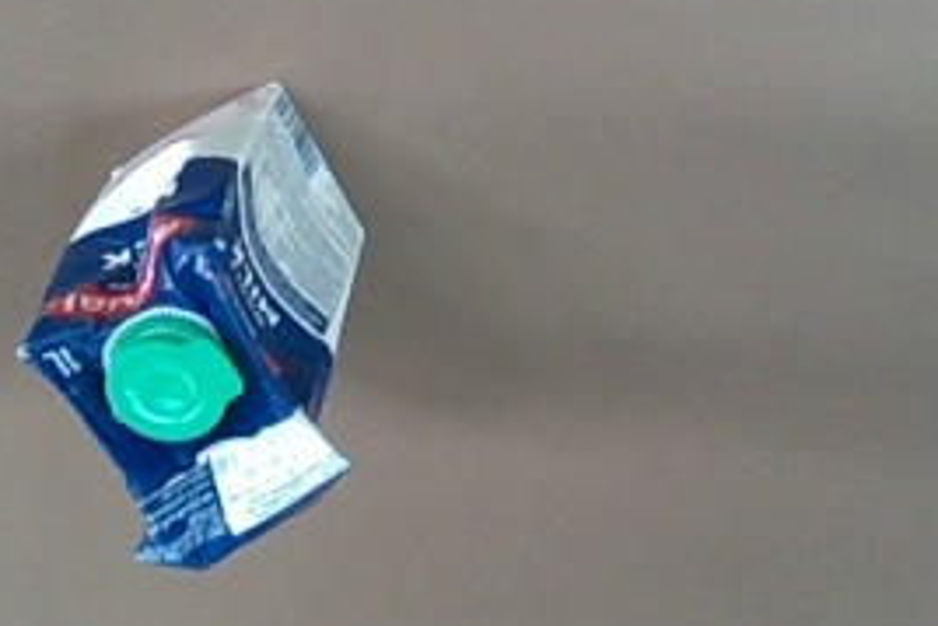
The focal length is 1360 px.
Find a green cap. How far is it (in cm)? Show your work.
Position in the image: (173, 379)
Edges: (131, 318), (202, 435)
Apparent size = √((202 − 131)² + (435 − 318)²) = 137 px
Physical size ≈ 3.5 cm
Distance from the camera = focal length × physical size / apparent size = 1360 × 3.5 / 137 = 34.7 cm
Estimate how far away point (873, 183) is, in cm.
53.3
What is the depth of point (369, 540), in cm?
57.3
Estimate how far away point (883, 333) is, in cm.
55.5
